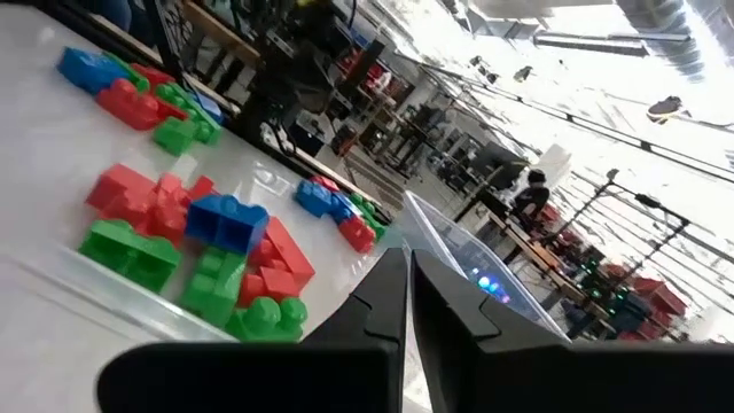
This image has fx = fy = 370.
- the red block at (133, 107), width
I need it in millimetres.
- 39mm
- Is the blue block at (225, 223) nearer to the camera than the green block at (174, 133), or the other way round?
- the blue block
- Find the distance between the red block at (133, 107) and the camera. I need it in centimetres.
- 46.2cm
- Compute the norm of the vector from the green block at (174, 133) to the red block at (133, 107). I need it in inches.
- 2.2in
